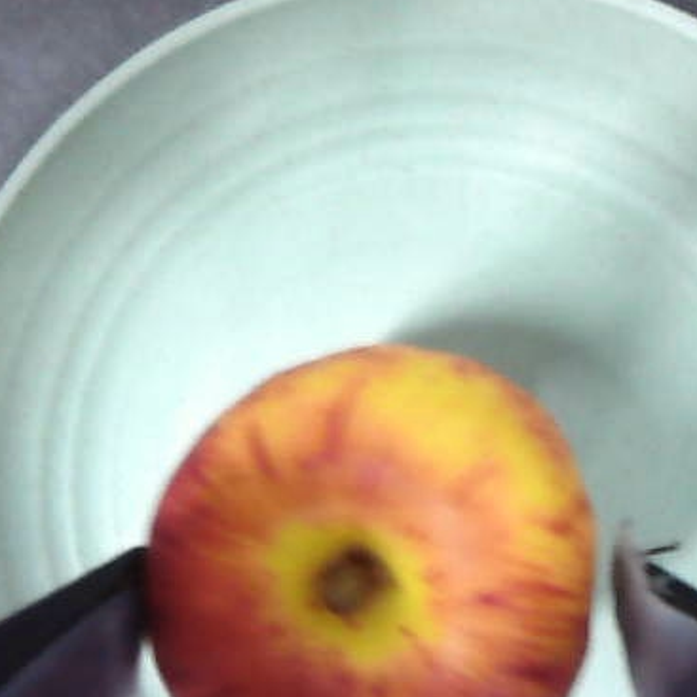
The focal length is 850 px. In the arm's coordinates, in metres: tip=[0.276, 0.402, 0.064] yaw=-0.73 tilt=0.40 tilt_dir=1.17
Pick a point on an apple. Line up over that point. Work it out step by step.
Apple: pixel (373, 580)
Going straight down, the gripper lands at: (386, 570)
Error right in the picture: about 0.001 m
Error up in the picture: about 0.002 m
Picture right, in the arm's axes = (cos(yaw), sin(yaw)) = (cos(-0.73), sin(-0.73)) = (0.745, -0.667)
Picture up, in the arm's axes = (-sin(yaw), cos(yaw)) = (0.667, 0.745)
Move = error right * picture right + error up * picture up = 0.001 * (0.745, -0.667) + 0.002 * (0.667, 0.745) = (0.002, 0.001) m
New position = tip + move = (0.276, 0.402) + (0.002, 0.001) = (0.278, 0.403) m
Length of the move = sqrt(0.002^2 + 0.001^2) = 0.002 m
Already lined up (within 0.02 m)? 0.002 < 0.02, so yes
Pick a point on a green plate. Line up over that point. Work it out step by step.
Green plate: pixel (335, 181)
Going straight down, the gripper lands at: (386, 570)
Error right in the picture: about -0.017 m
Error up in the picture: about 0.073 m
Picture right, in the arm's axes = (cos(yaw), sin(yaw)) = (cos(-0.73), sin(-0.73)) = (0.745, -0.667)
Picture up, in the arm's axes = (-sin(yaw), cos(yaw)) = (0.667, 0.745)
Move = error right * picture right + error up * picture up = -0.017 * (0.745, -0.667) + 0.073 * (0.667, 0.745) = (0.036, 0.066) m
New position = tip + move = (0.276, 0.402) + (0.036, 0.066) = (0.312, 0.468) m
Length of the move = sqrt(0.036^2 + 0.066^2) = 0.075 m
Already lined up (within 0.02 m)? 0.075 >= 0.02, so no
